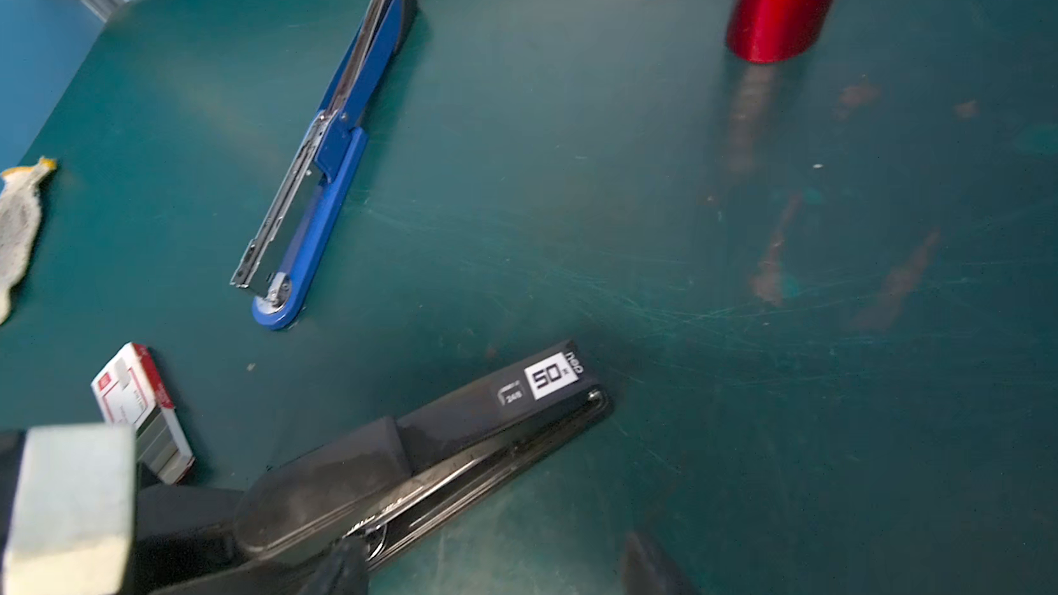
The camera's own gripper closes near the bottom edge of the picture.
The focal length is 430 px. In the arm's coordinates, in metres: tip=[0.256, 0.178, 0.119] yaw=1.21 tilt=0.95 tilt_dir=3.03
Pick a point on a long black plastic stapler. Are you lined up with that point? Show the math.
Long black plastic stapler: at (467, 423)
Going straight down, the gripper lands at: (562, 540)
Error right in the picture ≈ -0.023 m
Error up in the picture ≈ 0.037 m
Picture right, in the arm's axes = (cos(yaw), sin(yaw)) = (cos(1.21), sin(1.21)) = (0.353, 0.936)
Picture up, in the arm's axes = (-sin(yaw), cos(yaw)) = (-0.936, 0.353)
Move = error right × picture right + error up × picture up = -0.023 × (0.353, 0.936) + 0.037 × (-0.936, 0.353) = (-0.043, -0.008) m
Goal = tip + move = (0.256, 0.178) + (-0.043, -0.008) = (0.213, 0.170) m
Length of the move = √((-0.043)² + (-0.008)²) = 0.044 m
Lined up (within 0.02 m)? 0.044 ≥ 0.02, so no
